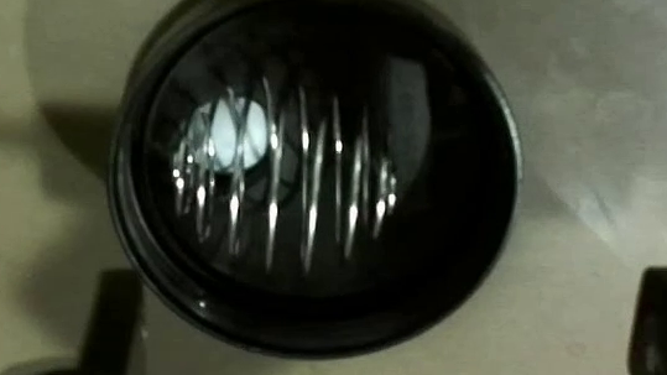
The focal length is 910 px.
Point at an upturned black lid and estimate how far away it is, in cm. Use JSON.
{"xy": [317, 331], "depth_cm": 23.2}
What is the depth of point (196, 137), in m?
0.228
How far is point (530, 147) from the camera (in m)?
0.251
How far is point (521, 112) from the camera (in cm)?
24.6
